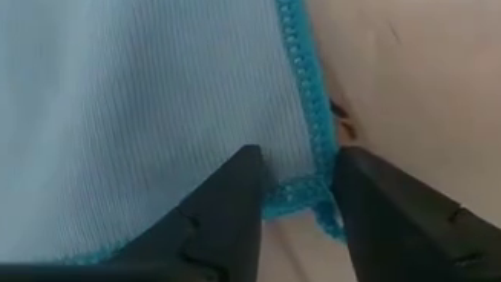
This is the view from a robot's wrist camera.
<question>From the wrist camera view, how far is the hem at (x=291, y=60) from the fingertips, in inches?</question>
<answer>approximately 0.9 inches</answer>
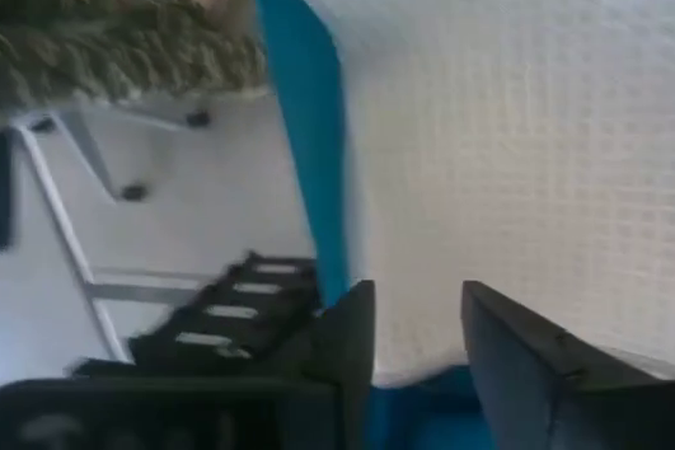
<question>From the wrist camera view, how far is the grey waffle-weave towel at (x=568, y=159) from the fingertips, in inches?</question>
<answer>approximately 3.1 inches</answer>
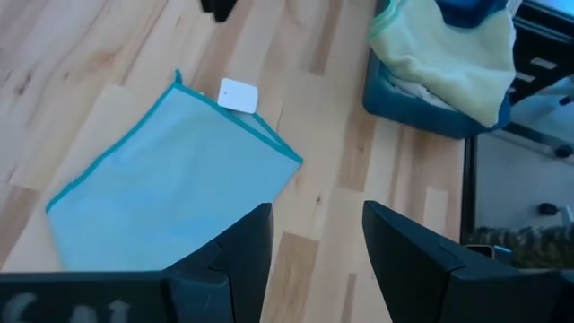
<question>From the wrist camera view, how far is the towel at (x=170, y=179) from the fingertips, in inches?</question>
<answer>approximately 10.8 inches</answer>
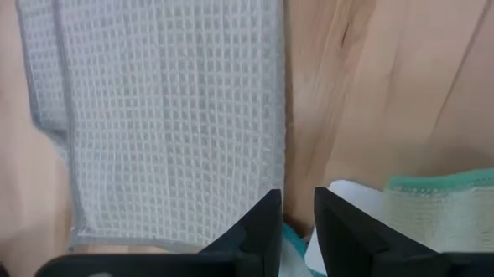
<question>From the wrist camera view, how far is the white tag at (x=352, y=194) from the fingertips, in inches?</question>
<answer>approximately 2.0 inches</answer>
